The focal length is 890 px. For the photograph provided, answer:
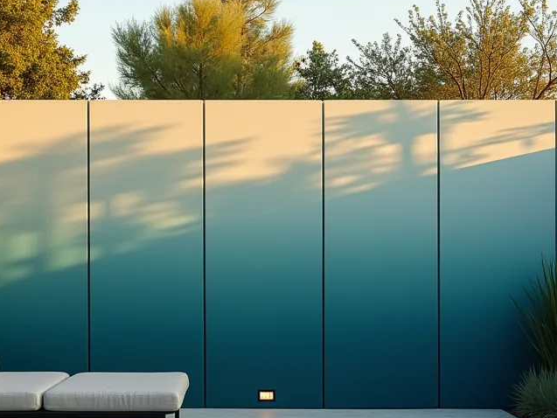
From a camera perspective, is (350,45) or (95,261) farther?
(350,45)

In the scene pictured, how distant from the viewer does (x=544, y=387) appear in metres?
6.16

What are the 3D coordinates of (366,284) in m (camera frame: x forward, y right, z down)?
(6.90, 0.68, 0.59)

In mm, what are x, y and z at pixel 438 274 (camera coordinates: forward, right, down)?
(6927, 1238, 506)

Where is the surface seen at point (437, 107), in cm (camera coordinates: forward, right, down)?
(704, 124, -78)

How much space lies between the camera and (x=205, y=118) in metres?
6.95

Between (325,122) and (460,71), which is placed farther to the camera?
(460,71)

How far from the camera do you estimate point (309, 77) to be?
23799mm

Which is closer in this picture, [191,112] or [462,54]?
[191,112]

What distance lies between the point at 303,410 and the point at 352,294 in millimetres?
967

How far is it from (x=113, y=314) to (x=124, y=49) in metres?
11.6

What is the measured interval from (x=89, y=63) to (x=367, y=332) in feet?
45.9

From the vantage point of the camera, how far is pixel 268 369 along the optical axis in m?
6.80

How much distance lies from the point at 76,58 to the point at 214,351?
13.6 m

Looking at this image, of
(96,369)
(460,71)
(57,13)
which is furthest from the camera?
(460,71)

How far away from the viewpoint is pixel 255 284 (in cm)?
687

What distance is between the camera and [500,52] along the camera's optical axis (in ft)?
73.4

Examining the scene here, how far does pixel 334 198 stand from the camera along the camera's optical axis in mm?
6944

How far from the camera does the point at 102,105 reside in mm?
6922

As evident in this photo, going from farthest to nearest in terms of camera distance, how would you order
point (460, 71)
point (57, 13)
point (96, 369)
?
point (460, 71) > point (57, 13) > point (96, 369)

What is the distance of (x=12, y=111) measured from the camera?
691cm

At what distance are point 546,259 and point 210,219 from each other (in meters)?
2.62

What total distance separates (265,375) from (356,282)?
1.01 metres
